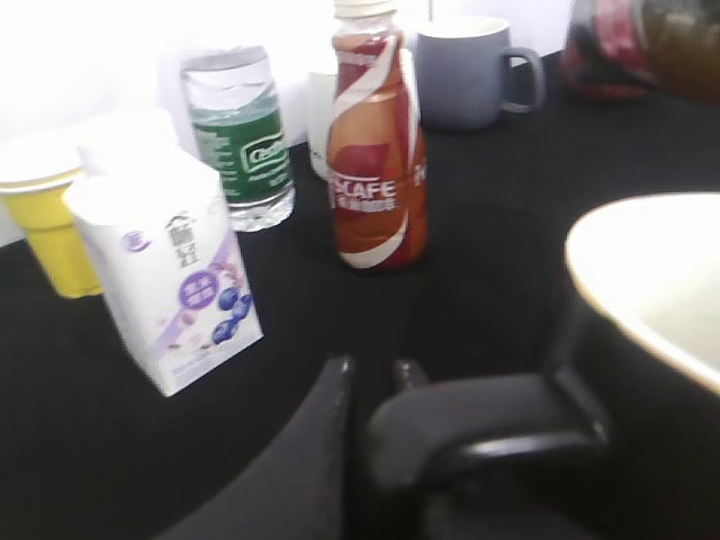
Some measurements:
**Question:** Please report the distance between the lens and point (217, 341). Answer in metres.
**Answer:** 0.263 metres

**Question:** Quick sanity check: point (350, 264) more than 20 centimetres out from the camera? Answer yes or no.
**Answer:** yes

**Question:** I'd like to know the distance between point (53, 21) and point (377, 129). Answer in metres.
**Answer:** 0.230 metres

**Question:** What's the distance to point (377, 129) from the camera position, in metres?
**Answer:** 0.287 metres

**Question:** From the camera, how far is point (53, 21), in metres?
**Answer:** 0.355 metres

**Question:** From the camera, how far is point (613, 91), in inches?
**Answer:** 20.2 inches

